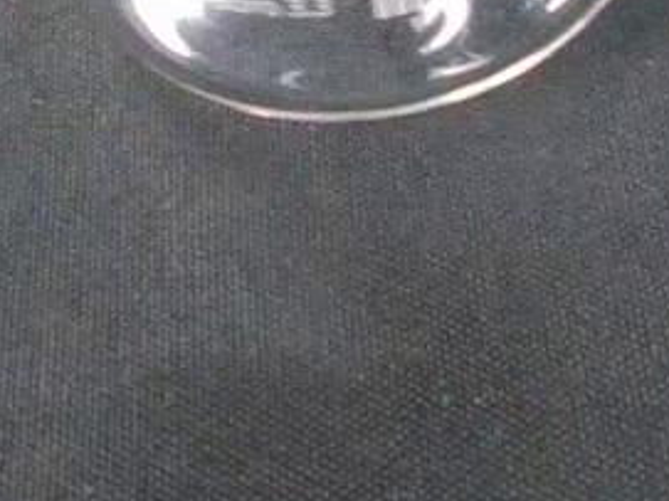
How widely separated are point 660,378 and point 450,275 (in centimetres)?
2.2

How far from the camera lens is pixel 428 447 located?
13.8 cm

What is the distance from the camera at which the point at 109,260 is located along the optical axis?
153 millimetres

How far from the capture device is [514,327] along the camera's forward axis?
14.4 centimetres

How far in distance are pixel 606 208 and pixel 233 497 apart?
0.05m

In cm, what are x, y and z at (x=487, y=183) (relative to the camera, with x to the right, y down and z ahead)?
(1.5, -0.7, 15.4)

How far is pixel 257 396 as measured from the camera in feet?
0.47

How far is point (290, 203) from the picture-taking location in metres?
0.15

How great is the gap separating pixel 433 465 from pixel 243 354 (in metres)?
0.02

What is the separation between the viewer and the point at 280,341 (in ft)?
0.48

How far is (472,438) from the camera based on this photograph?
138 millimetres

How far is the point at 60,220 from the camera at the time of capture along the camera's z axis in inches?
6.18

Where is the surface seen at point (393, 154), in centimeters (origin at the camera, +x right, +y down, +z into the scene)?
(0.6, -1.0, 15.7)

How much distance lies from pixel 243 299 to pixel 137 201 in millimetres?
18

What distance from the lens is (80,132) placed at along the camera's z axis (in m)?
0.16

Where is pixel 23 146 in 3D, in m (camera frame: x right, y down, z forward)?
(-0.034, -0.011, 0.163)
